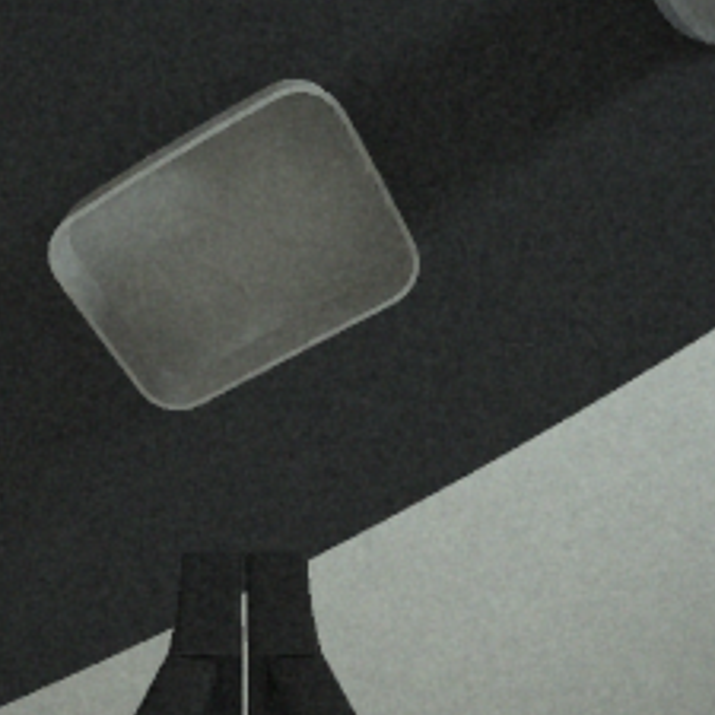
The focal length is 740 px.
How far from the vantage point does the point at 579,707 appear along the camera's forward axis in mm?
1793

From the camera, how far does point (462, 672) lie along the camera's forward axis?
164.1 centimetres

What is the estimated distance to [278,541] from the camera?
492mm

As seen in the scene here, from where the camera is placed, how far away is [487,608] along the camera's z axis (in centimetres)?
154.9

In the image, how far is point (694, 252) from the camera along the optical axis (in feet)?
1.44

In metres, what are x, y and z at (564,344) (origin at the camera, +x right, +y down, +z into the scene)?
(0.130, -0.009, 0.455)

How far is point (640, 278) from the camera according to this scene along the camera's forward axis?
442 millimetres

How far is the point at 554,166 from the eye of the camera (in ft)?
1.32

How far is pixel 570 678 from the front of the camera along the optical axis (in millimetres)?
1722

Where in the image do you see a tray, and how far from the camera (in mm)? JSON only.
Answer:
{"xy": [236, 246], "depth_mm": 393}
